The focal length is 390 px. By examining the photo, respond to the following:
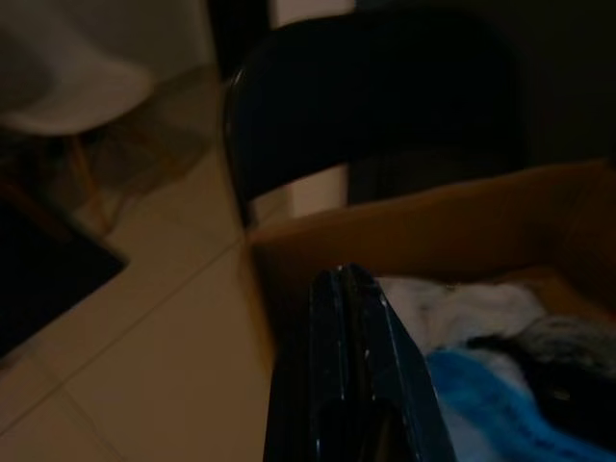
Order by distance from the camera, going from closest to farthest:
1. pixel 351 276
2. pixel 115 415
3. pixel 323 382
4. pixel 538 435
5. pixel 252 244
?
pixel 323 382
pixel 351 276
pixel 538 435
pixel 252 244
pixel 115 415

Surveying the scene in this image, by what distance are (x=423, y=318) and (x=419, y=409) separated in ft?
1.174

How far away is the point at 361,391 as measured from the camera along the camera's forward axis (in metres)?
0.066

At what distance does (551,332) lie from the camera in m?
0.373

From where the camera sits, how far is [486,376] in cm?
31.8

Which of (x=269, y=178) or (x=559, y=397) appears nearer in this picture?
(x=559, y=397)

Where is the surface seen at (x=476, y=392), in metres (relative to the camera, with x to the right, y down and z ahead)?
(0.128, 0.127, 0.306)

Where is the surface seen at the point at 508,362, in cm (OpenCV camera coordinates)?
(16.8, 11.4, 33.6)

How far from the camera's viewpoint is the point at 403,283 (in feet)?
1.451

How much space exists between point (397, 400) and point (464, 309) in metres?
0.381

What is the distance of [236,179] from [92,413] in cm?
70.7

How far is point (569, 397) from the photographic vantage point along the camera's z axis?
1.019ft

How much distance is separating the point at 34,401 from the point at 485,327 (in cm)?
98.2

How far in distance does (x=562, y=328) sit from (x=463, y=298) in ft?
0.306

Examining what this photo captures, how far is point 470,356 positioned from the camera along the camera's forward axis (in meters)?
0.341

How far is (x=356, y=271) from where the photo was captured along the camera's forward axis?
0.091m

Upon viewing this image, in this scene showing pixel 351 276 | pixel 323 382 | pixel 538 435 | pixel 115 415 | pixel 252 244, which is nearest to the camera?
pixel 323 382

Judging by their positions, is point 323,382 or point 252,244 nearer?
point 323,382

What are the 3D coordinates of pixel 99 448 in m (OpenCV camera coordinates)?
(-0.440, 0.451, 0.807)

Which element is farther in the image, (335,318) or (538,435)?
(538,435)

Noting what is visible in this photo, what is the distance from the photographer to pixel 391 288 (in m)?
0.429

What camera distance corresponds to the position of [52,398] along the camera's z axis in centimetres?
87.9
